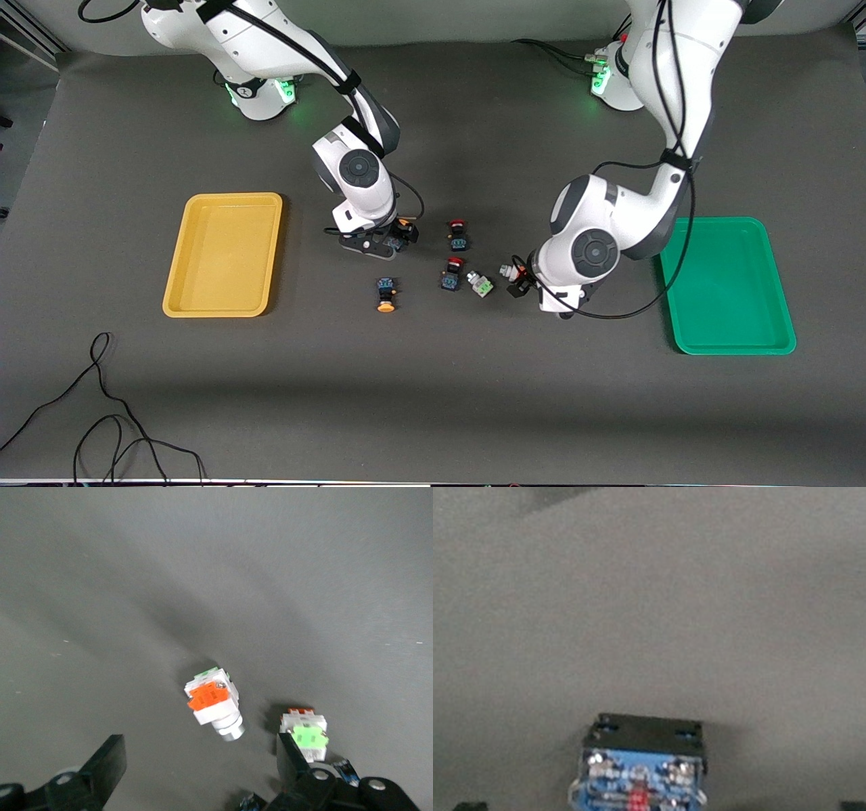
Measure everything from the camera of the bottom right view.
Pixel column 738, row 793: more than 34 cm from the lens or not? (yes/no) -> no
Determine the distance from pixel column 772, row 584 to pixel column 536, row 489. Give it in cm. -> Just about 7.5 cm.
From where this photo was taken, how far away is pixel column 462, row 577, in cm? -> Around 18.1 cm.
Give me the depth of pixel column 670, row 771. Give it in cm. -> Around 16.2 cm.
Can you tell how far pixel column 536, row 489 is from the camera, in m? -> 0.173 m, roughly.
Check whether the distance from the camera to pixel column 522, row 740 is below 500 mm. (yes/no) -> yes
